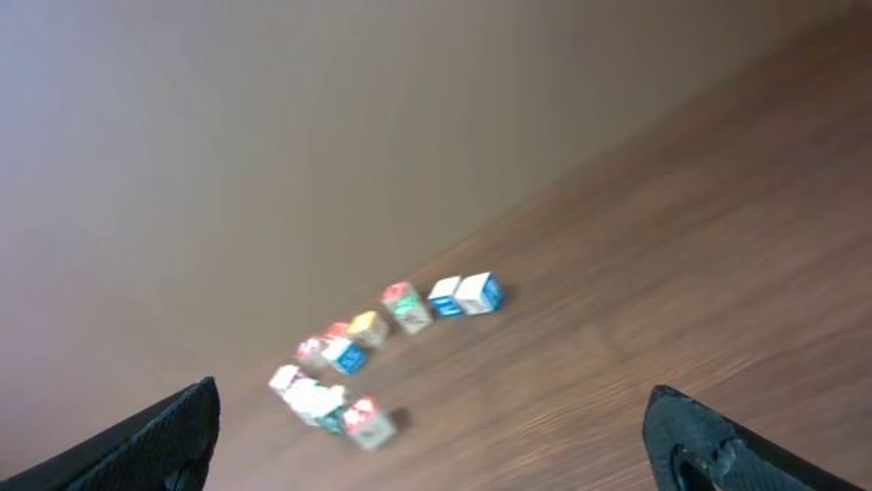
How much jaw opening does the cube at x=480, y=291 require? 4.9cm
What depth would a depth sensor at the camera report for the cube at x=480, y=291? 43.9cm
